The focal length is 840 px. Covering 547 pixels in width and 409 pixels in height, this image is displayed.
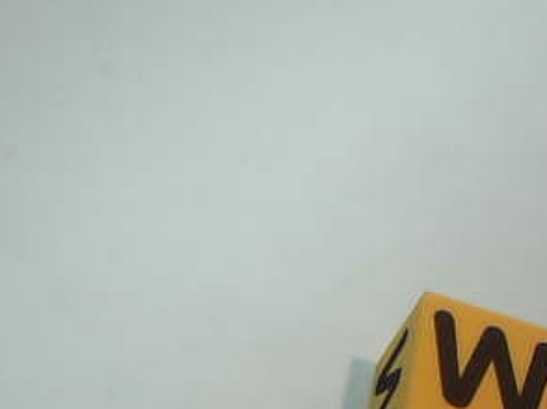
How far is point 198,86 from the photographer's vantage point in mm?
375

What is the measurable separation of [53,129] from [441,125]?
0.569ft

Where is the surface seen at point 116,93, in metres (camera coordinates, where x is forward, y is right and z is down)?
(0.361, -0.067, -0.047)

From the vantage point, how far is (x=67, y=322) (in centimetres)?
28.7

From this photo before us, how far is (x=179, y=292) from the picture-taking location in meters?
0.303

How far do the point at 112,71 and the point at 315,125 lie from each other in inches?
3.59

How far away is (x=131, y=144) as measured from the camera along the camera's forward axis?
34.5cm

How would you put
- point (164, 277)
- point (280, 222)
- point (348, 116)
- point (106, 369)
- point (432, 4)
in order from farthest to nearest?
point (432, 4) > point (348, 116) > point (280, 222) > point (164, 277) > point (106, 369)

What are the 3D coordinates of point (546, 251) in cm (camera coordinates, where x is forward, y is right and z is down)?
(35.2, 11.4, 2.0)

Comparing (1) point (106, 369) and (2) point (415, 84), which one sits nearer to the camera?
(1) point (106, 369)

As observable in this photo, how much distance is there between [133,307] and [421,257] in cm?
11.7

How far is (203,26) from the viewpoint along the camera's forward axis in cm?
40.2

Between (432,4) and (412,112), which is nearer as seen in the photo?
(412,112)

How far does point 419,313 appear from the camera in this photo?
259 millimetres

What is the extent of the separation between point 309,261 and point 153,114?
9.4cm

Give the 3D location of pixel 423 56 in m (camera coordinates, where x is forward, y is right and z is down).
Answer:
(0.421, 0.074, -0.073)

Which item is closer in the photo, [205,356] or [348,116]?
[205,356]

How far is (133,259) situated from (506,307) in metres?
0.146

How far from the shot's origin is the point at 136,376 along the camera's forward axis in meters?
0.279

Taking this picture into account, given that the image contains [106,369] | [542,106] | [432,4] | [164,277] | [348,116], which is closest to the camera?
[106,369]

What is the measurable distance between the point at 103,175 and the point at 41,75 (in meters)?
0.060

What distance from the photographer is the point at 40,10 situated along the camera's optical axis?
38.5 cm

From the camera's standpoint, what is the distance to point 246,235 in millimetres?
326
